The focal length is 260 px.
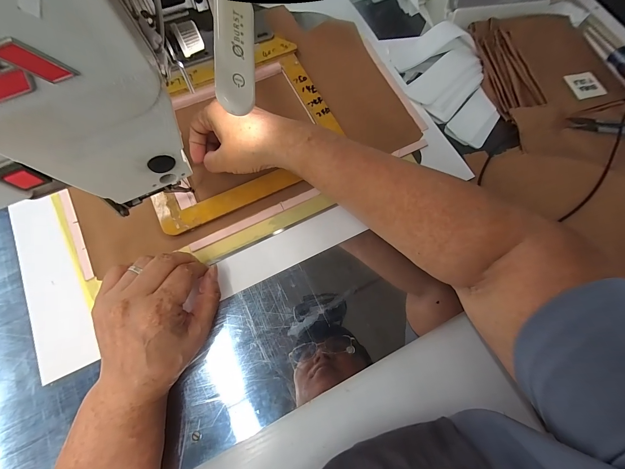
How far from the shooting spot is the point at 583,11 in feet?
1.357

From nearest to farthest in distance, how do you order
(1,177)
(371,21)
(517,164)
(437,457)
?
(1,177) → (437,457) → (517,164) → (371,21)

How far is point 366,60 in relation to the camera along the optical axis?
367 millimetres

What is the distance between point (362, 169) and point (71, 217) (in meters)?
0.316

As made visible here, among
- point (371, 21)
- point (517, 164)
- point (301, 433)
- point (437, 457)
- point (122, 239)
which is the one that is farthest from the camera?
point (371, 21)

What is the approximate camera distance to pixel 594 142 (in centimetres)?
32.5

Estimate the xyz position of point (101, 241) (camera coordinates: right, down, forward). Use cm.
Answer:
(-22.7, 0.7, 28.5)

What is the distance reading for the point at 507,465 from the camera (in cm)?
16.9

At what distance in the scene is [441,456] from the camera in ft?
0.611

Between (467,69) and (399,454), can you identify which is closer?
(399,454)

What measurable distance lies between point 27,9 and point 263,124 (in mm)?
151

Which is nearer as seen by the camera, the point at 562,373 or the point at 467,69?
the point at 562,373

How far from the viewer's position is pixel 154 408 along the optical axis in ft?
0.710

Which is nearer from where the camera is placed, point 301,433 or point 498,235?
point 498,235

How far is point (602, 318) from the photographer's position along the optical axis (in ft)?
0.486

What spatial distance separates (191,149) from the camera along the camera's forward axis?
0.980 ft

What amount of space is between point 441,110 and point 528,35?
7.04 inches

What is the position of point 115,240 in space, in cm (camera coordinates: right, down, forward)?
(-21.3, 0.6, 28.5)

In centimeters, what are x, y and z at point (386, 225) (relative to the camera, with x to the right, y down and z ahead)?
(6.5, -0.9, 23.3)

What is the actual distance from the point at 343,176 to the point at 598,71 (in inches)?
18.96

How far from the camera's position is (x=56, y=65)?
11.1 centimetres

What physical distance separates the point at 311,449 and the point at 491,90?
481mm

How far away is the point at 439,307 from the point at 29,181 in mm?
363
